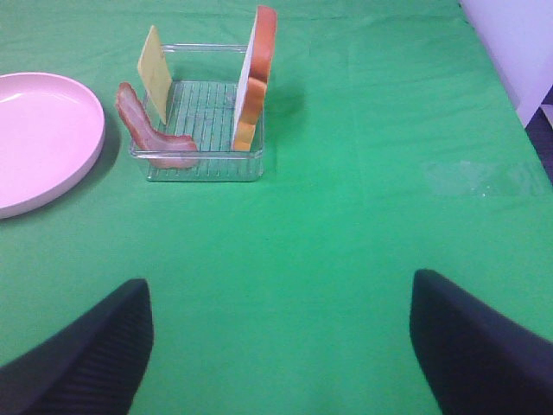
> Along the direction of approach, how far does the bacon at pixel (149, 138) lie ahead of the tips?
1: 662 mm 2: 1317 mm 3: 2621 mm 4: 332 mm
4
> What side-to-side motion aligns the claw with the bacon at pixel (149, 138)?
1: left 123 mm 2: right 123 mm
1
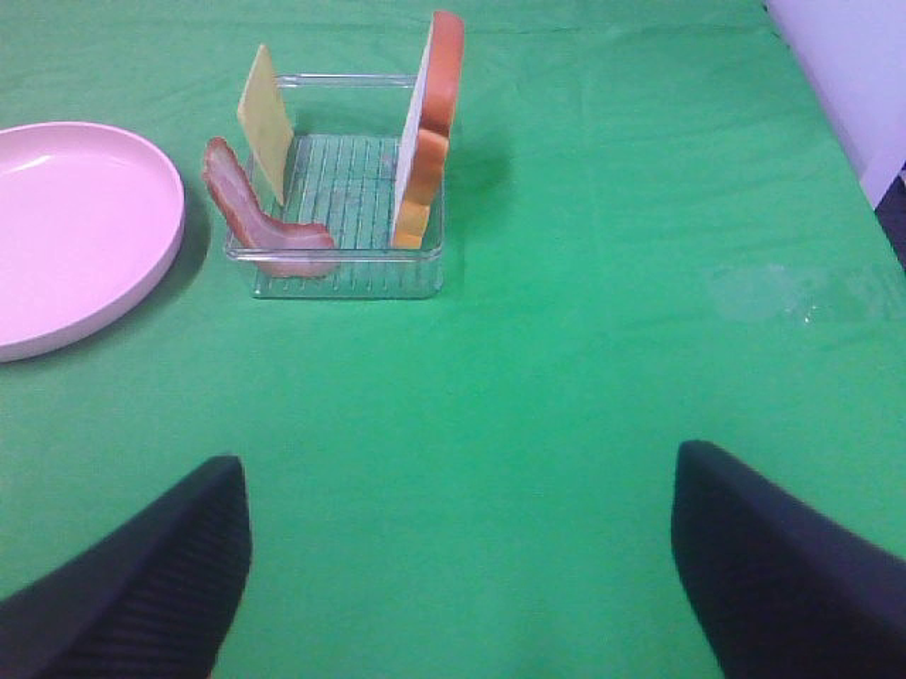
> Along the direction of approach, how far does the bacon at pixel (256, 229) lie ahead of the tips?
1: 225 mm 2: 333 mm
2
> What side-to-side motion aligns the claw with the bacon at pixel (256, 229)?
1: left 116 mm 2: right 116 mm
1
